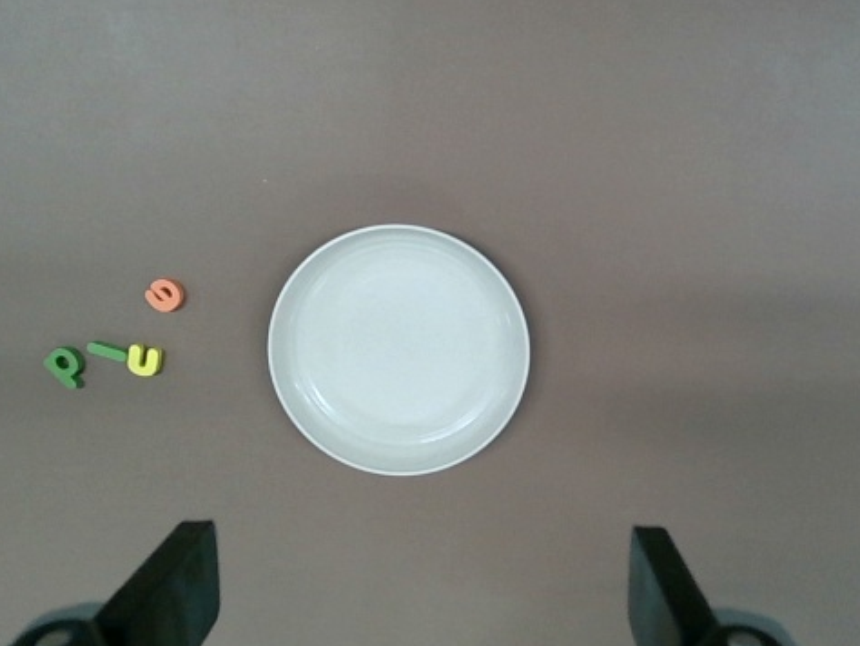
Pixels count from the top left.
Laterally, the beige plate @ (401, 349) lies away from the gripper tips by 44 mm left.
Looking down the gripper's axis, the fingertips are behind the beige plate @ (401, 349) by 391 mm.
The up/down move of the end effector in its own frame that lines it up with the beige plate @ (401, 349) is 36 mm down.
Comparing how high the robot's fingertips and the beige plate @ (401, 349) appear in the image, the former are lower.
